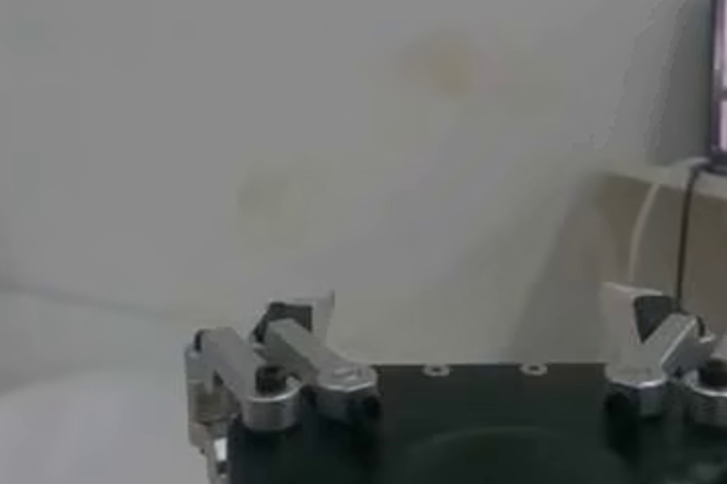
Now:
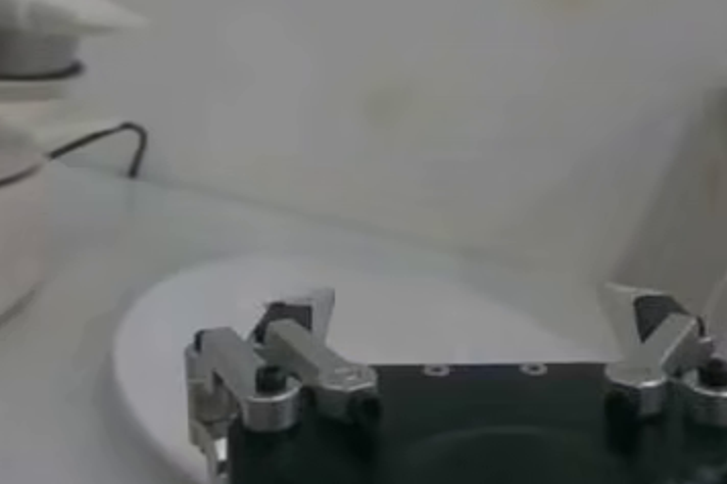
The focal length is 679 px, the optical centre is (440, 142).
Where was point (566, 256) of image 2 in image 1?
[451, 347]
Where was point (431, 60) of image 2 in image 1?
[307, 148]
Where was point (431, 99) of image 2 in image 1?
[307, 188]
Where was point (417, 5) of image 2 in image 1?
[291, 92]
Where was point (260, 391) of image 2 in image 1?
on the gripper
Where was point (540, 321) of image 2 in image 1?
hidden
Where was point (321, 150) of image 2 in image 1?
[188, 244]
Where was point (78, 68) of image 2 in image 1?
out of view
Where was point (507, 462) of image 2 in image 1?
on the gripper
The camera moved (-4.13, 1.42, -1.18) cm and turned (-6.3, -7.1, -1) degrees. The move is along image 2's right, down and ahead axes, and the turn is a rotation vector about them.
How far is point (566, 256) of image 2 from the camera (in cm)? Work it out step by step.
Match in image 1: (451, 347)
Lens distortion: small
Without the rotation = (451, 347) rotated by (6.3, 7.1, 1) degrees = (532, 270)
Disparity in x = 532 - 566 = -34 px
Pixels from centre = 532 - 440 = 92 px
Depth = (focal length * move right - pixels from centre * move ahead) / disparity = (679 * (-4.13) - 92 * (-1.18)) / (-34) = (-2804.27 - (-108.56)) / (-34) = -2695.71 / (-34) = 79.3 cm
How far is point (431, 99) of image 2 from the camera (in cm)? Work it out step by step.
Match in image 1: (307, 188)
Lens distortion: small
Without the rotation = (307, 188) rotated by (6.3, 7.1, 1) degrees = (393, 111)
Disparity in x = 393 - 431 = -38 px
Pixels from centre = 393 - 440 = -47 px
Depth = (focal length * move right - pixels from centre * move ahead) / disparity = (679 * (-4.13) - (-47) * (-1.18)) / (-38) = (-2804.27 - 55.46) / (-38) = -2859.73 / (-38) = 75.3 cm
